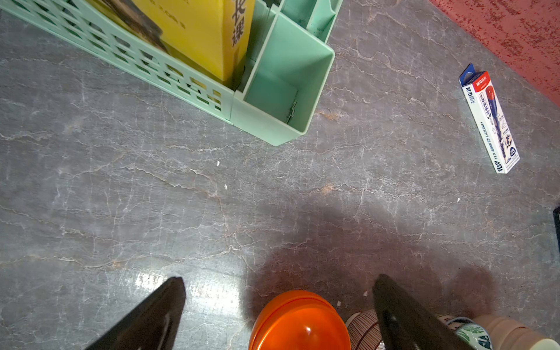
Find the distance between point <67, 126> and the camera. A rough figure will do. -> It's about 8 in away.
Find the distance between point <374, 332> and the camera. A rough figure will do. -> It's about 9 in away.
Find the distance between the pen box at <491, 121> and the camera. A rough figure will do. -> It's about 14 in away.
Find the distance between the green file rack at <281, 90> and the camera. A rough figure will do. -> It's about 10 in away.
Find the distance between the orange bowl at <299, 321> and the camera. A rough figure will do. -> It's about 8 in away.
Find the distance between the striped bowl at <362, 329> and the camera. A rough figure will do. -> It's about 10 in away.
